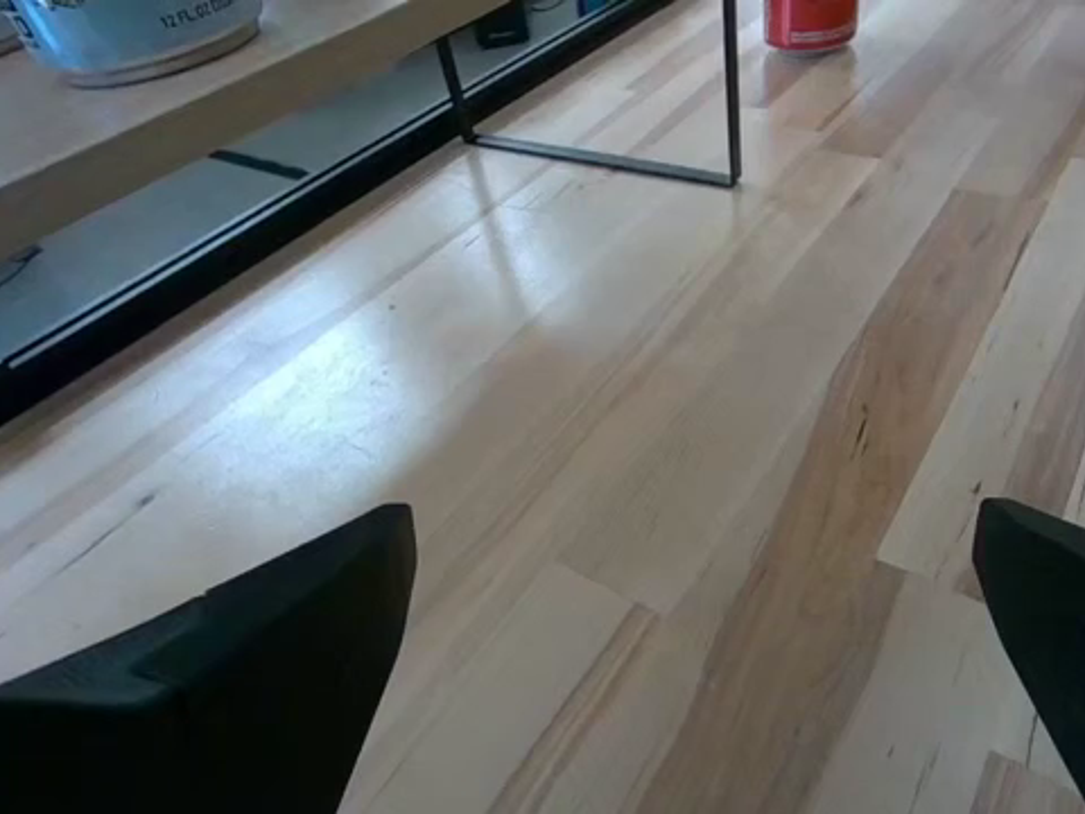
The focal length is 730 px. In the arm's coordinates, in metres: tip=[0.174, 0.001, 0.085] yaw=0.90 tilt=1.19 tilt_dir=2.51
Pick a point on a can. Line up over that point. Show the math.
Can: at (109, 41)
Going straight down, the gripper lands at: (719, 803)
Gap right in the image ≈ -0.126 m
Gap up in the image ≈ 0.117 m
Image right, in the arm's axes = (cos(yaw), sin(yaw)) = (cos(0.90), sin(0.90)) = (0.622, 0.783)
Image up, in the arm's axes = (-sin(yaw), cos(yaw)) = (-0.783, 0.622)
Move = gap right × image right + gap up × image up = -0.126 × (0.622, 0.783) + 0.117 × (-0.783, 0.622) = (-0.170, -0.026) m
Goal = tip + move = (0.174, 0.001) + (-0.170, -0.026) = (0.004, -0.025) m
Distance to move = √((-0.170)² + (-0.026)²) = 0.172 m
Lined up already (within 0.02 m)? 0.172 ≥ 0.02, so no
